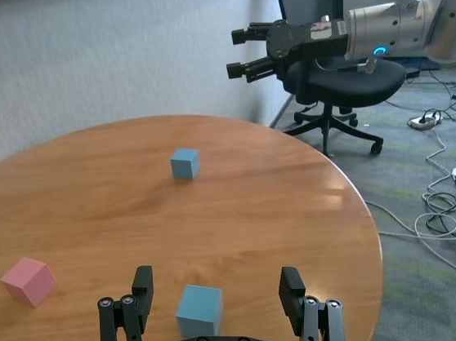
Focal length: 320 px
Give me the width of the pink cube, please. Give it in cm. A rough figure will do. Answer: 4
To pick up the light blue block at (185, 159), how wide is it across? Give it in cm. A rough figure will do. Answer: 4
